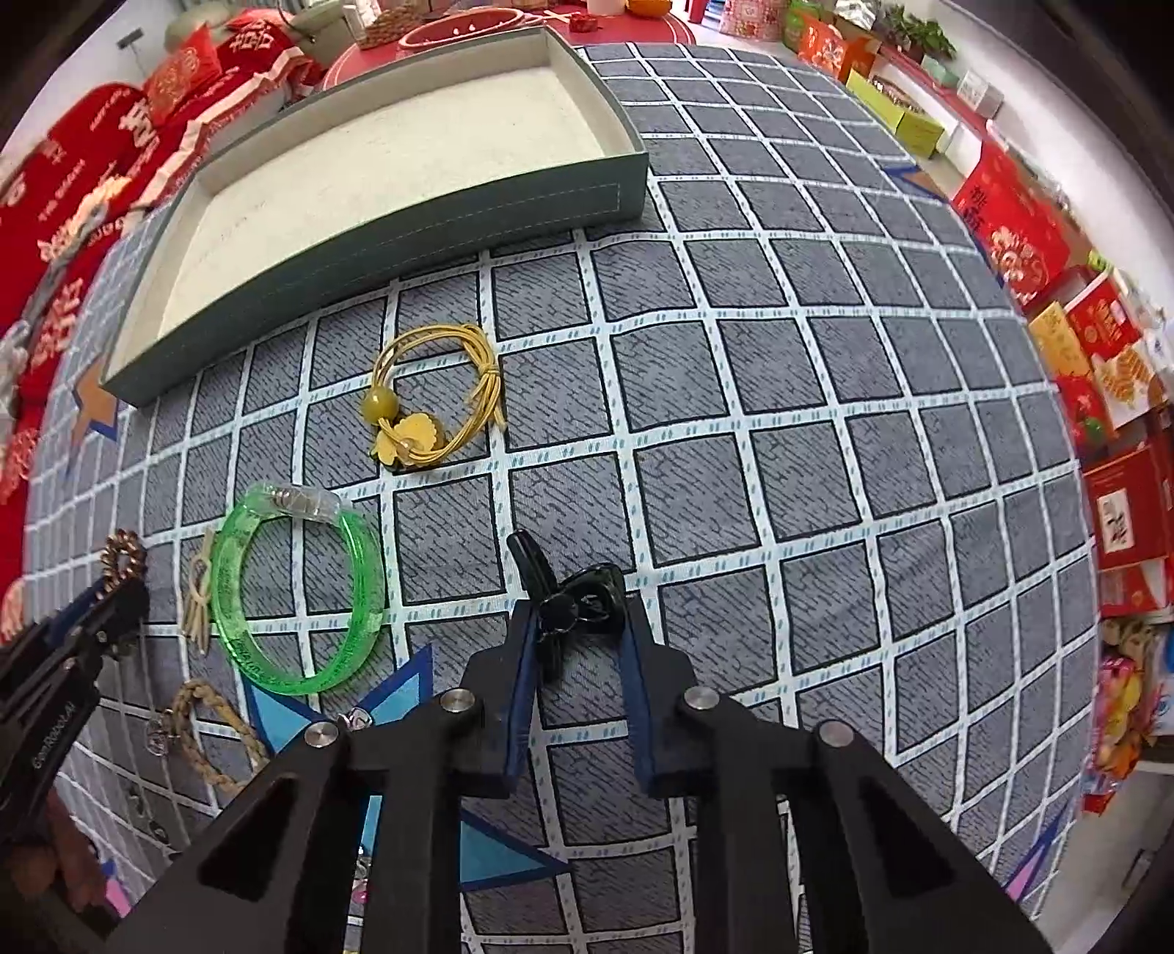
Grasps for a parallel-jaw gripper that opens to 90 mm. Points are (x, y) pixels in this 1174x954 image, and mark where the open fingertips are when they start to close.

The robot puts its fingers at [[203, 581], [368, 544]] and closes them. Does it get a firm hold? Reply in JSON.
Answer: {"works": false, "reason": "slips"}

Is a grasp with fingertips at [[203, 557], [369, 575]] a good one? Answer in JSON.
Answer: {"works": false, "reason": "finger_hits_object"}

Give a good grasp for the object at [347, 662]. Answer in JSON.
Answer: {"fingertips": [[239, 672], [350, 487]]}

